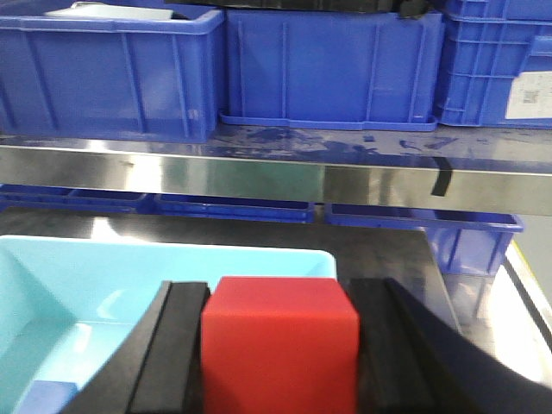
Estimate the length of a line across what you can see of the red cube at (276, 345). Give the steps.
Real size ~ 3.4 cm
Edge pixels: (201, 345), (359, 345)
Size in pixels = 359 - 201 = 158 px
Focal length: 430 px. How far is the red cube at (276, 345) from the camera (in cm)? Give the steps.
Depth = focal length * real size / size in pixels = 430 * 3.4 / 158 = 9.3 cm
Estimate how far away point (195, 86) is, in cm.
59.9
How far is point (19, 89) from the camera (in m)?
0.598
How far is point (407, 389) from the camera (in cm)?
7.5
